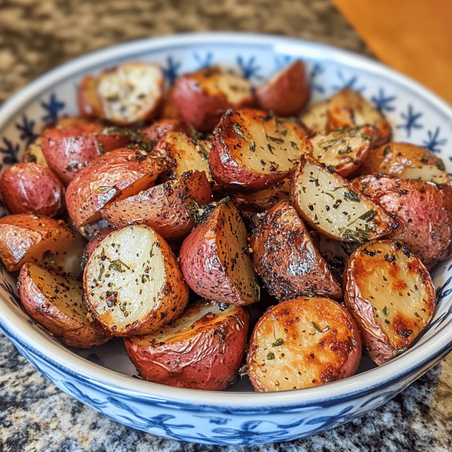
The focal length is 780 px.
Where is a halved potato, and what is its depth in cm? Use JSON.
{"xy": [194, 348], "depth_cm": 29.7}
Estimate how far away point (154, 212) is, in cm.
31.6
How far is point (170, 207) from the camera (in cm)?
31.5
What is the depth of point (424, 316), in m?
0.317
